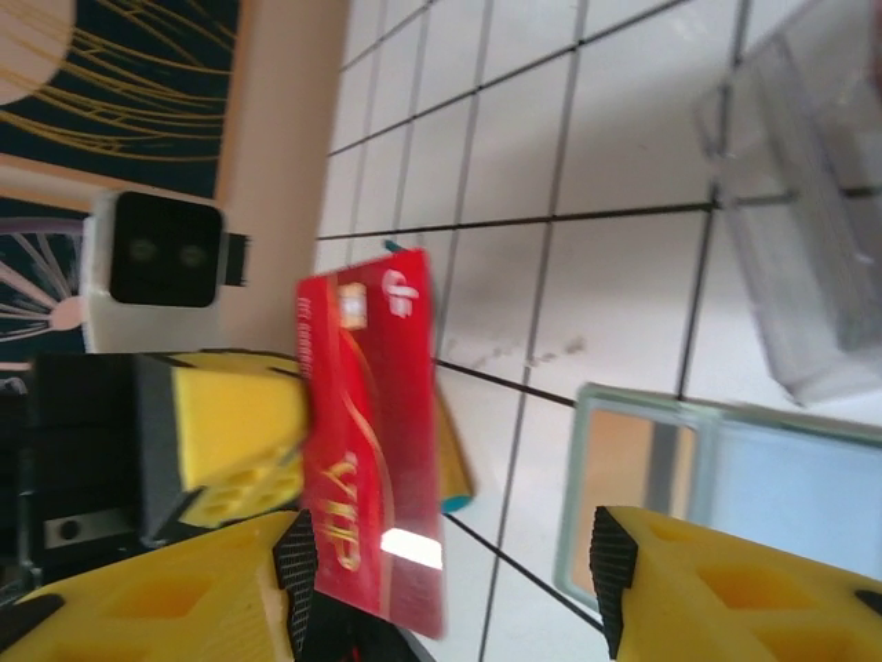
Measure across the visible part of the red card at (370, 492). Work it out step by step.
True span ≈ 8.4 cm
Edges: (361, 266), (376, 614)
Span in pixels = √((376 − 361)² + (614 − 266)²) = 348 px
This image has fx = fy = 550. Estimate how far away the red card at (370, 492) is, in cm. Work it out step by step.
Depth = focal length × true span / span in pixels = 550 × 8.4 / 348 = 13.3 cm
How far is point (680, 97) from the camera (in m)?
0.250
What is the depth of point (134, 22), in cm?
59.6
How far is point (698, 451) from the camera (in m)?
0.220
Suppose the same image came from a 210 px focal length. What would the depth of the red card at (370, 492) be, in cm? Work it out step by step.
Depth = focal length × true span / span in pixels = 210 × 8.4 / 348 = 5.1 cm
